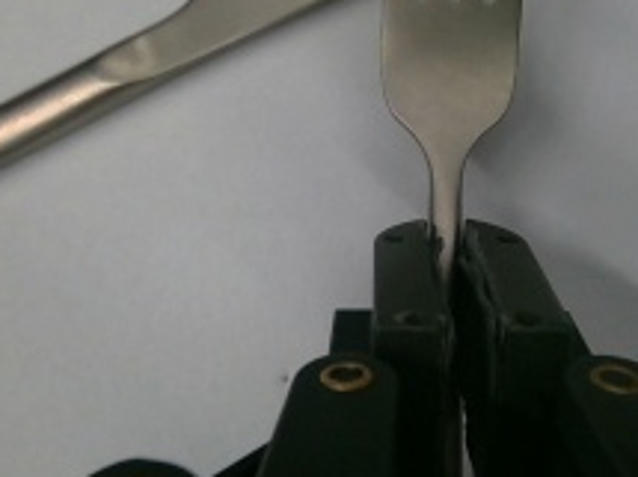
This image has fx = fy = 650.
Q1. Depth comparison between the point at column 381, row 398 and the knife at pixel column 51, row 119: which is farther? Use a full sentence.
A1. Of the two, the point at column 381, row 398 and the knife at pixel column 51, row 119, the farther is the knife at pixel column 51, row 119.

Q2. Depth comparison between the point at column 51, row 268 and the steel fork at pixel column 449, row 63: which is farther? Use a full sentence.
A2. Of the two, the point at column 51, row 268 and the steel fork at pixel column 449, row 63, the farther is the point at column 51, row 268.

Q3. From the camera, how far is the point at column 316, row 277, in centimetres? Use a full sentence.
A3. The z-distance from the camera to the point at column 316, row 277 is 12.3 cm.

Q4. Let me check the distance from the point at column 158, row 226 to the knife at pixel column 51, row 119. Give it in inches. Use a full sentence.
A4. Going straight from the point at column 158, row 226 to the knife at pixel column 51, row 119 covers 1.3 in.

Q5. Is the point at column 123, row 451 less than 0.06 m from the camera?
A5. no

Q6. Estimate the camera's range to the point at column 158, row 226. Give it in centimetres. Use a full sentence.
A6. Looking through the camera, the point at column 158, row 226 is about 13.1 cm away.

